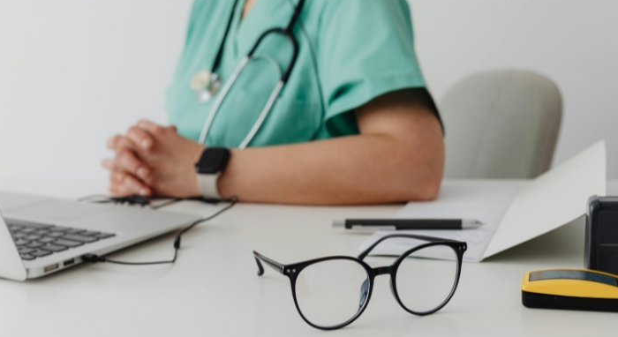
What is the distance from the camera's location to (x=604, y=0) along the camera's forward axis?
2173 mm

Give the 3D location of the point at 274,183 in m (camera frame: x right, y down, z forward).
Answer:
(-0.04, 0.02, 0.78)

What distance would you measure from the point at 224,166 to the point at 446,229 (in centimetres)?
33

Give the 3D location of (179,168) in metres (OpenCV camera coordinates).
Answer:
(-0.17, 0.00, 0.83)

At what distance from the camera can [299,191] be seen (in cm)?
77

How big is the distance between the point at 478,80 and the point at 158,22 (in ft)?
5.27

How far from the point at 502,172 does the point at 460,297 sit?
36.3 inches

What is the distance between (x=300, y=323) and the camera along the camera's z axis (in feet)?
1.18

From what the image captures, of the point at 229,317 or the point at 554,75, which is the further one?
the point at 554,75

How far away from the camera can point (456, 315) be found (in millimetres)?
372

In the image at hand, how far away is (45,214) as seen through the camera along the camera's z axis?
0.65m

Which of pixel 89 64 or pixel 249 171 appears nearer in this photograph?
pixel 249 171

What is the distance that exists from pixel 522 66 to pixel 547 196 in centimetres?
182

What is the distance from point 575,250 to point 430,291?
0.56 feet

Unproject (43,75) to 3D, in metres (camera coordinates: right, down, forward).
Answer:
(-1.18, -0.41, 2.73)

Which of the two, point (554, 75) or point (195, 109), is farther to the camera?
point (554, 75)

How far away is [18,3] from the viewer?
8.86ft

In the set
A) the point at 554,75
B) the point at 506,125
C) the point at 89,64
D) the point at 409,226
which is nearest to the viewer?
the point at 409,226

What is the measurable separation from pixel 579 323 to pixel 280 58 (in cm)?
69

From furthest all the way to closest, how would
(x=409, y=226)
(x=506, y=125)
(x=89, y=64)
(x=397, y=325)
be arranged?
(x=89, y=64)
(x=506, y=125)
(x=409, y=226)
(x=397, y=325)

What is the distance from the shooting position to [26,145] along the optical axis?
9.20 ft

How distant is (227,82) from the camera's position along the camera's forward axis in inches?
39.3

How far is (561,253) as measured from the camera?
506mm
